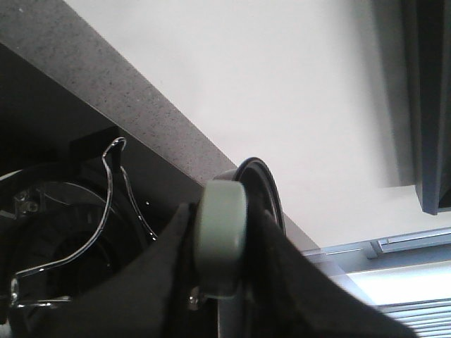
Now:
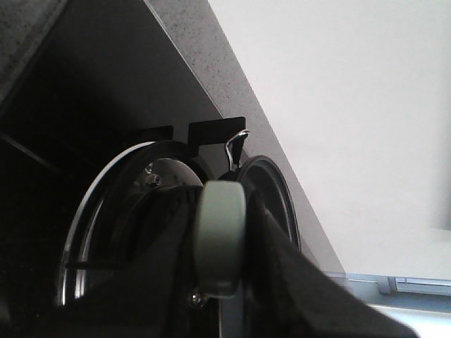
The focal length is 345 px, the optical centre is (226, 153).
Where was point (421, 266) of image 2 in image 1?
[384, 225]
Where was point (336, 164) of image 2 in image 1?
[269, 147]
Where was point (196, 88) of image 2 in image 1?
[80, 105]
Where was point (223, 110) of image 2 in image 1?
[124, 121]
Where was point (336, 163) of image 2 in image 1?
[269, 147]
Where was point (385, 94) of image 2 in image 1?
[284, 72]
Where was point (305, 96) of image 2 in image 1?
[214, 90]
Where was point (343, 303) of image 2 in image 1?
on the gripper
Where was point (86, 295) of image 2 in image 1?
on the gripper
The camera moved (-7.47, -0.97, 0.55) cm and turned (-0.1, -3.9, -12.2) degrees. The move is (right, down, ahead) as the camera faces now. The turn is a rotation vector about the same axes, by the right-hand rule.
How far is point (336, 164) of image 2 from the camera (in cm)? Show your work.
Match in image 1: (269, 147)
Lens distortion: small
Without the rotation = (269, 147) rotated by (0.1, 3.9, 12.2) degrees = (293, 158)
Disparity in x = 293 − 336 = -43 px
Pixels from centre = 293 − 226 = 67 px
Depth = (focal length × move right − pixels from centre × move ahead) / disparity = (345 × (-7.47) − 67 × 0.55) / (-43) = (-2577.15 − 36.85) / (-43) = -2614 / (-43) = 60.8 cm
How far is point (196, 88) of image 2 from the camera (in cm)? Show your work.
Match in image 1: (80, 105)
Lens distortion: small
Without the rotation = (80, 105) rotated by (0.1, 3.9, 12.2) degrees = (120, 79)
Disparity in x = 120 − 196 = -76 px
Pixels from centre = 120 − 226 = -106 px
Depth = (focal length × move right − pixels from centre × move ahead) / disparity = (345 × (-7.47) − (-106) × 0.55) / (-76) = (-2577.15 − (-58.3)) / (-76) = -2518.85 / (-76) = 33.1 cm
